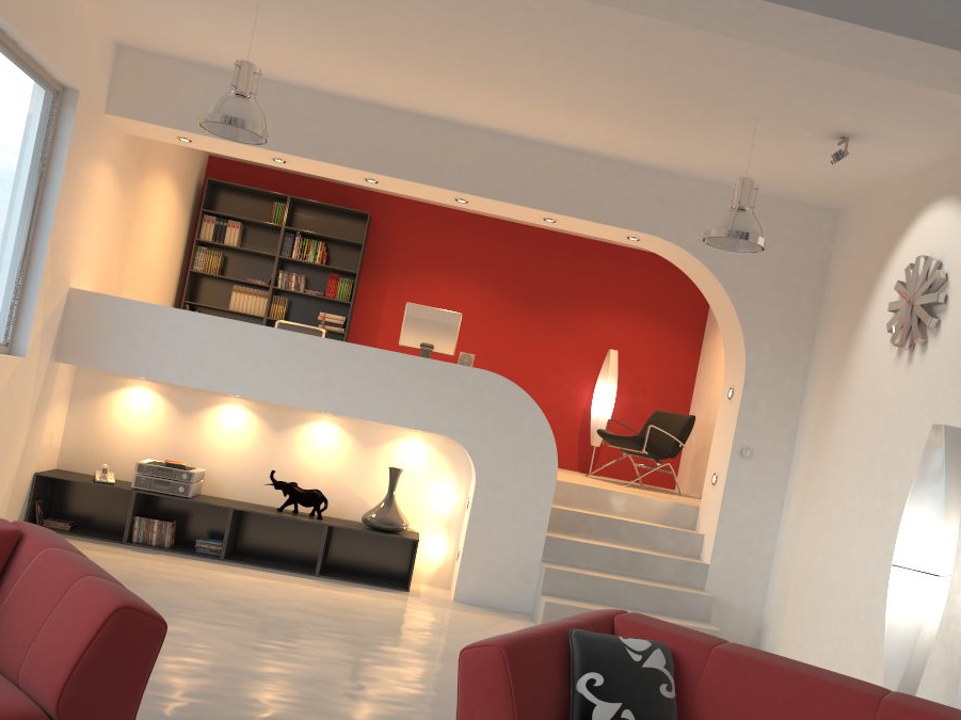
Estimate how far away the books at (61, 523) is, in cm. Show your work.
Edge pixels: (43, 521), (74, 526)
True size ≈ 22.7 cm
Size in pixels = sqrt((74 - 43)^2 + (526 - 521)^2) = 31 px
Focal length ≈ 950 px
Distance = focal length * true size / size in pixels = 950 * 22.7 / 31 = 695.6 cm
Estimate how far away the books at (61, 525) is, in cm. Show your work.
Edge pixels: (43, 522), (74, 526)
True size ≈ 23.0 cm
Size in pixels = sqrt((74 - 43)^2 + (526 - 522)^2) = 31 px
Distance = focal length * true size / size in pixels = 950 * 23.0 / 31 = 704.8 cm
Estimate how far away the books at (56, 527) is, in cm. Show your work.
Edge pixels: (43, 525), (73, 527)
True size ≈ 22.1 cm
Size in pixels = sqrt((73 - 43)^2 + (527 - 525)^2) = 30 px
Distance = focal length * true size / size in pixels = 950 * 22.1 / 30 = 699.8 cm
